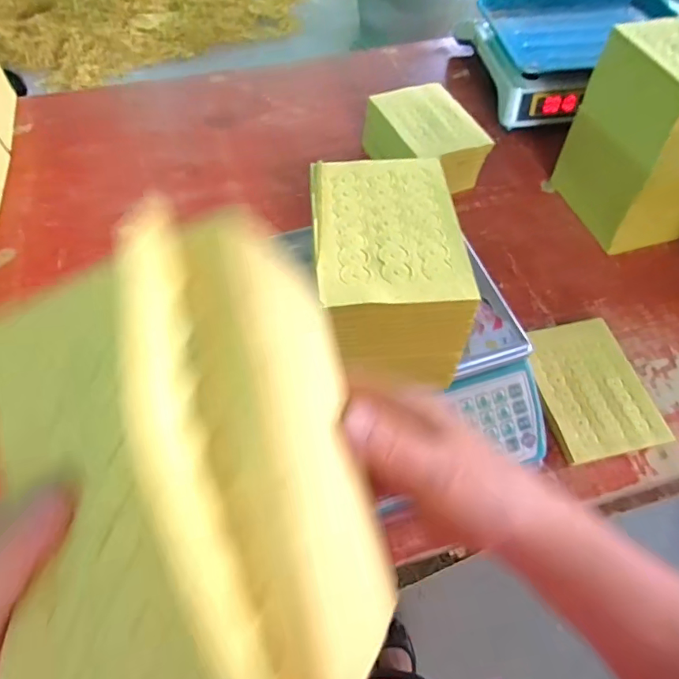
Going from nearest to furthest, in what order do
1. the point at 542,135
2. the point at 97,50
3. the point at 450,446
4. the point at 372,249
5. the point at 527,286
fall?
the point at 450,446, the point at 372,249, the point at 527,286, the point at 542,135, the point at 97,50

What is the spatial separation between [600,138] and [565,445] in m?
0.405

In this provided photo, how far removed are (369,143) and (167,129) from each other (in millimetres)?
358

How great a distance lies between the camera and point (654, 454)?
0.507 metres

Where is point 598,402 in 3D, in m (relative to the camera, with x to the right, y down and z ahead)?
(0.292, 0.071, 0.520)

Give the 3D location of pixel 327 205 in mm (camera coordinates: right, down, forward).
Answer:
(-10, -112, 386)

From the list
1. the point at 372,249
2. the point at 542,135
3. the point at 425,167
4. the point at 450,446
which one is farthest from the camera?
the point at 542,135

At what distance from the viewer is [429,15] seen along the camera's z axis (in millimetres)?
2182

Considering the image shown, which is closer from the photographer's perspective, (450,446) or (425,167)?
(450,446)

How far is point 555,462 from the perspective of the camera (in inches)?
19.76

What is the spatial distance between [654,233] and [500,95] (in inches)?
12.72

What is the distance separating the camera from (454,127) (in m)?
0.651

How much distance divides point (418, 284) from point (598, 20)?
78.4cm

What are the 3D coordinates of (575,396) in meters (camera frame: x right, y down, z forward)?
(0.269, 0.065, 0.525)

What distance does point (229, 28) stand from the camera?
2.415 metres

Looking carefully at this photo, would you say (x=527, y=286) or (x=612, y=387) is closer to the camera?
(x=612, y=387)

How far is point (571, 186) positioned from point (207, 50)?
2.346 metres

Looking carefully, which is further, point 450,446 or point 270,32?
point 270,32

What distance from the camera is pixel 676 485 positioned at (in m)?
0.999

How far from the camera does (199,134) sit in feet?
2.610

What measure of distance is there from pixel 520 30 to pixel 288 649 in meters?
0.928

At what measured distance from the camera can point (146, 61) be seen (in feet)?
7.686

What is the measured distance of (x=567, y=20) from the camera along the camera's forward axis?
31.36 inches
